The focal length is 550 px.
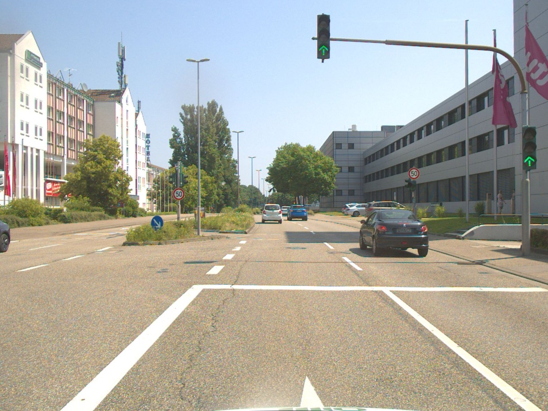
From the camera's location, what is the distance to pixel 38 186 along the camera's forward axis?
6399 centimetres

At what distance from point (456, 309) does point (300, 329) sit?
277cm

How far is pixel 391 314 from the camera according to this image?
7.78 m

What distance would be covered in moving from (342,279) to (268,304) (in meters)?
3.15

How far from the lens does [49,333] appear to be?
22.0 ft

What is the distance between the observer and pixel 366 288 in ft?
33.6

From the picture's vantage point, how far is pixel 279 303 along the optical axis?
8.56 m

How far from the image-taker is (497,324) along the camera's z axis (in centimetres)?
725

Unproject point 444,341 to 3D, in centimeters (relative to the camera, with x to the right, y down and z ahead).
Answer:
(196, 150, 631)

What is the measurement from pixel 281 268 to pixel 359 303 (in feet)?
15.4

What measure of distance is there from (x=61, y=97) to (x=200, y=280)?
221 feet

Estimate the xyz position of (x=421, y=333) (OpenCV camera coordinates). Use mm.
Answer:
(1779, 1468, 6605)

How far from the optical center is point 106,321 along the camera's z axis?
7285mm

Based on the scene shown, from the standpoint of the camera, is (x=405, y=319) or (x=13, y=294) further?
(x=13, y=294)

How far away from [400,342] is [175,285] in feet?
17.9

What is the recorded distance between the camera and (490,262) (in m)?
14.5

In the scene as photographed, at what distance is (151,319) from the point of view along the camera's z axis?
7518mm

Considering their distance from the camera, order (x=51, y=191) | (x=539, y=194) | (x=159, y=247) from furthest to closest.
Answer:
(x=51, y=191) → (x=539, y=194) → (x=159, y=247)

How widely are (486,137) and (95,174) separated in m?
39.9

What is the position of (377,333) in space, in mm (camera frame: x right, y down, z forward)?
(1250, 1480, 6666)

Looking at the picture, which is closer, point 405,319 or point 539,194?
point 405,319

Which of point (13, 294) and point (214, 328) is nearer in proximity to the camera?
point (214, 328)

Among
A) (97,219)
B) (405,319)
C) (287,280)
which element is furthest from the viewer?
(97,219)
